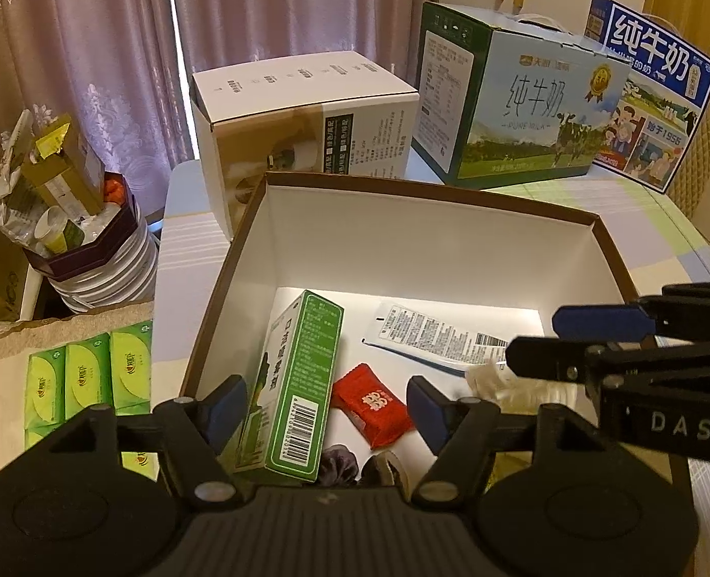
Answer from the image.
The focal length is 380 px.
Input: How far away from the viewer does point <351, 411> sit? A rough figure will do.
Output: It's roughly 23 cm from the lens.
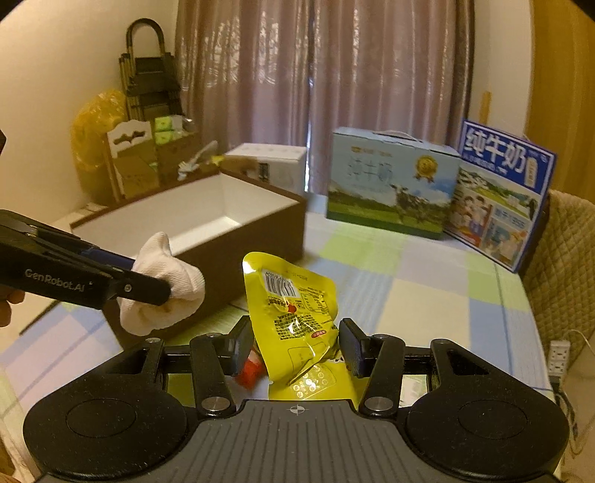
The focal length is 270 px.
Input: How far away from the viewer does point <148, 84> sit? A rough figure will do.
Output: It's roughly 136 cm from the lens.
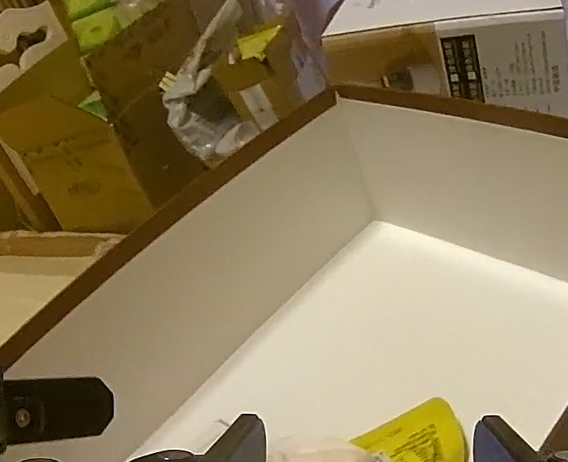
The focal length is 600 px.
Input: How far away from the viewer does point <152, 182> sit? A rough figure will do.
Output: It's roughly 108 cm from the lens.
